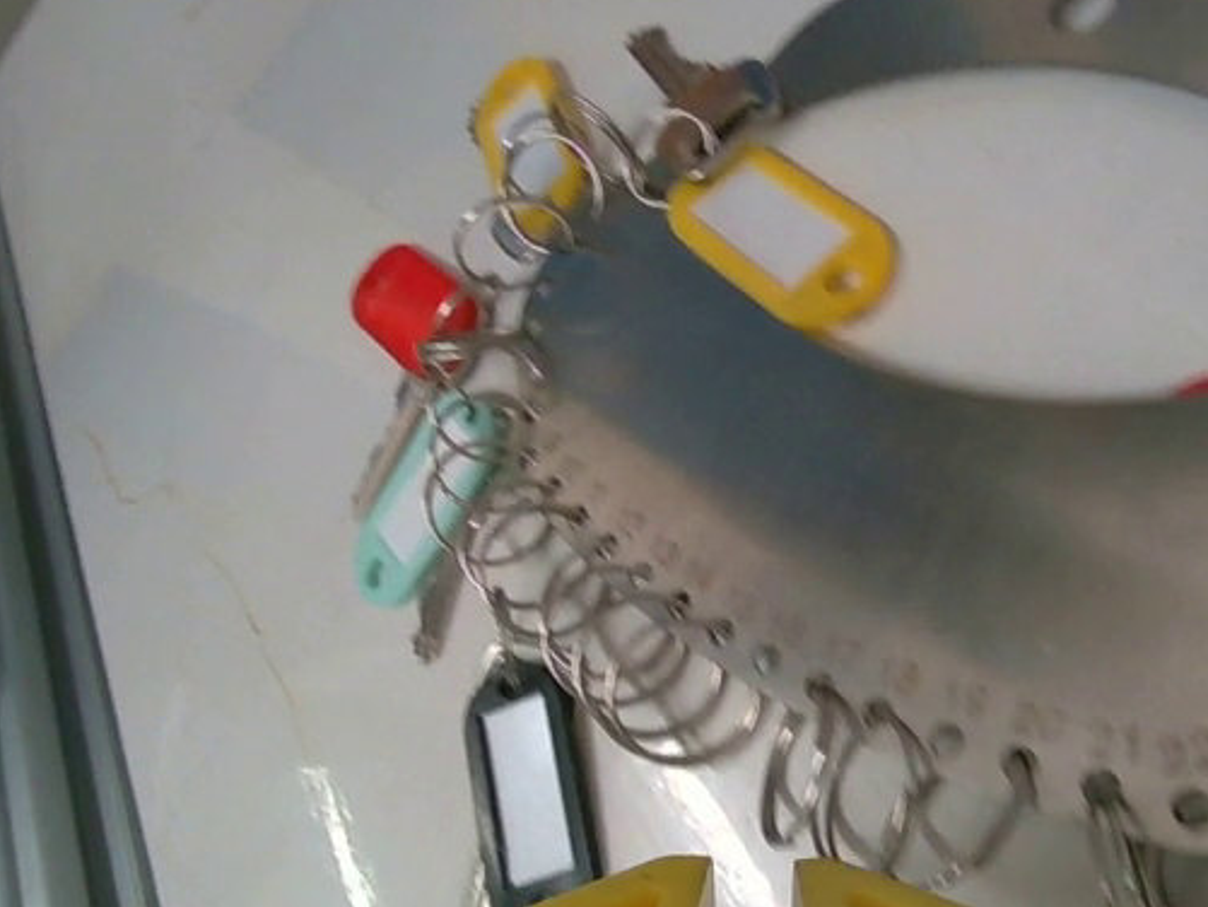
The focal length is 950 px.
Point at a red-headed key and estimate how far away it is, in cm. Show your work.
Location: (408, 297)
Endpoints: (376, 343), (448, 271)
Size in pixels = √((448 − 376)² + (343 − 271)²) = 102 px
Real size ≈ 2.4 cm
Distance = focal length × real size ÷ size in pixels = 950 × 2.4 ÷ 102 = 22.4 cm
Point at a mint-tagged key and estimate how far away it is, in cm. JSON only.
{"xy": [427, 519], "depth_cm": 18.9}
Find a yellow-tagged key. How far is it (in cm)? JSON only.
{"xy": [782, 237], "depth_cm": 15.9}
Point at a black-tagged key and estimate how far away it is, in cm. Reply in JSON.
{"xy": [529, 792], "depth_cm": 15.9}
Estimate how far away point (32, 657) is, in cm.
28.0
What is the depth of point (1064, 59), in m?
0.141
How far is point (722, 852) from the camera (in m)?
0.140
